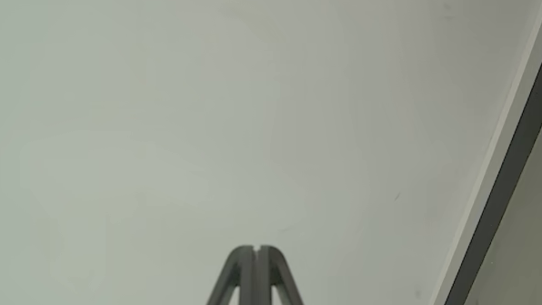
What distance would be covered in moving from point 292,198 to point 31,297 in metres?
0.502

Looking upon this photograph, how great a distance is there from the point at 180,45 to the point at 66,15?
0.148 metres

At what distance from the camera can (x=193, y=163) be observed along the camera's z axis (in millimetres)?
679

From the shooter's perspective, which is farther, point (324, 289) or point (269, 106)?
point (324, 289)

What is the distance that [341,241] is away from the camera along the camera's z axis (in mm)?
744

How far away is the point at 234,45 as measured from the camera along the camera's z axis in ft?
2.049

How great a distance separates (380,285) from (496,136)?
315 mm

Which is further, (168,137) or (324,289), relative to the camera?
(324,289)

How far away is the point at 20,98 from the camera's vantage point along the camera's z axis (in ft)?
2.062

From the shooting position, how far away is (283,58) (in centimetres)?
63.5

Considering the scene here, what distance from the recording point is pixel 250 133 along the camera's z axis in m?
0.668

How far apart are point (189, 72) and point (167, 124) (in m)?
0.082

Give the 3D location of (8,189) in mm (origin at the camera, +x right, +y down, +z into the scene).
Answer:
(-412, 57, 675)

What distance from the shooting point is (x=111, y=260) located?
0.732 meters

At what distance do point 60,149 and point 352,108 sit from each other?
17.12 inches

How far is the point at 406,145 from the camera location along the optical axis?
691mm

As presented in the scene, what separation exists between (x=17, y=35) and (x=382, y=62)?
49.0cm

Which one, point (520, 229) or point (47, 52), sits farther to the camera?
point (520, 229)

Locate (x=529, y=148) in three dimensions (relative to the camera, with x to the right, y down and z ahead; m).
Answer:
(0.400, -0.005, 0.700)

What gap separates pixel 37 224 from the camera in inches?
27.49

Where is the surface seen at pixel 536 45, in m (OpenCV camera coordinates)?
(0.367, -0.148, 0.648)
